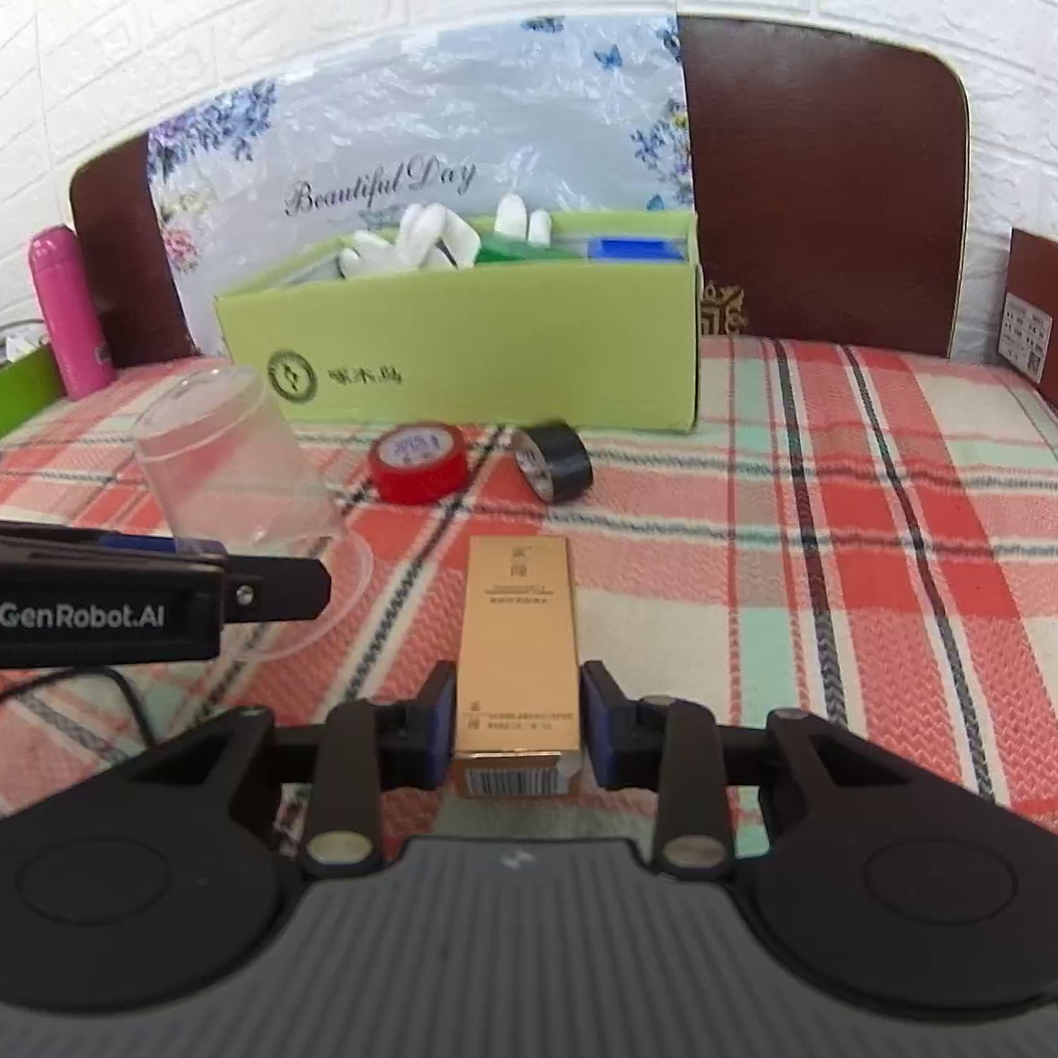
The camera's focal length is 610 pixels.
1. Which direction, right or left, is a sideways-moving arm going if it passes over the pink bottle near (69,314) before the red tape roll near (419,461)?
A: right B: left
A
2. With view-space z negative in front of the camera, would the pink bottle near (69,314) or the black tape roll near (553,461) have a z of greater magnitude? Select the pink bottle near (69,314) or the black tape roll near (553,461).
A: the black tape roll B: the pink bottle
B
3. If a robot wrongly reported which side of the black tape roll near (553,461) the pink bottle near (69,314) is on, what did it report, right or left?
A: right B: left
A
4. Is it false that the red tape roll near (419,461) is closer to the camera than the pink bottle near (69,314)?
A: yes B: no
B
